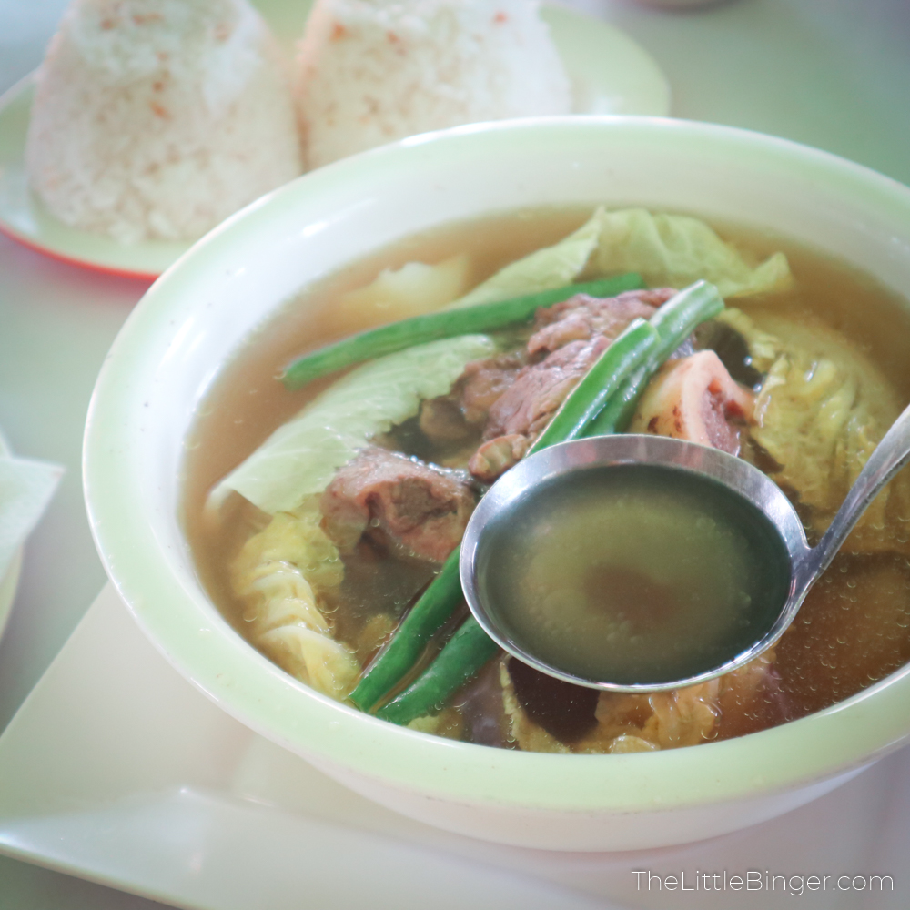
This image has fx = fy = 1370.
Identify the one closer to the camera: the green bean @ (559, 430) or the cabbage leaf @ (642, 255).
The green bean.
